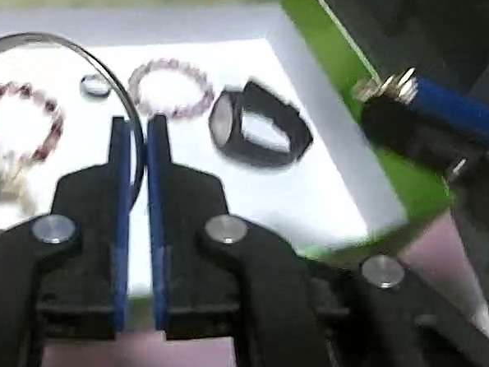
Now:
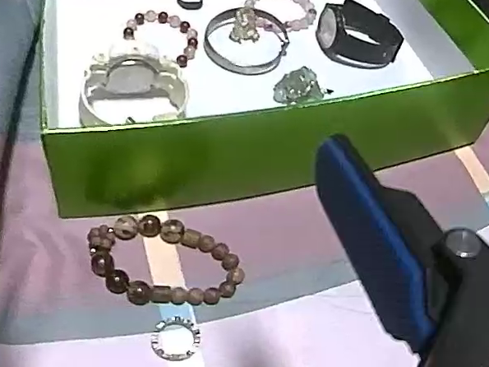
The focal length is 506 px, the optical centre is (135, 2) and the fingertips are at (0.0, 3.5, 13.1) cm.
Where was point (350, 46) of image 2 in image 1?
[247, 145]
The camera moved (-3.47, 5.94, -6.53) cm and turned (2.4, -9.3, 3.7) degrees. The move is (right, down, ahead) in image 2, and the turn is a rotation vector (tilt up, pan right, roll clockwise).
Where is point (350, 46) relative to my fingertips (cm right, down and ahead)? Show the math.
Match in image 1: (247, 145)
Lens distortion: large, but it mostly cancels out here
Corrected for the turn = (247, 145) rotated by (-2.4, 9.3, -3.7) degrees = (350, 166)
Shift in y = 166 - 46 = 120 px
Pixels from centre = 166 - 2 = 164 px
Depth = (focal length * move down - pixels from centre * move ahead) / shift = (506 * 5.94 - 164 * (-6.53)) / 120 = (3005.64 - (-1070.92)) / 120 = 4076.56 / 120 = 34.0 cm
Right of the camera ~ 15.5 cm
Down from the camera ~ 3.2 cm
From the fingertips = (right, down, depth) - fingertips = (15.5, 3.2, 34.0) - (0.0, 3.5, 13.1) = (15.5, -0.3, 20.9) cm
Would the fingertips close on that exact spot? no
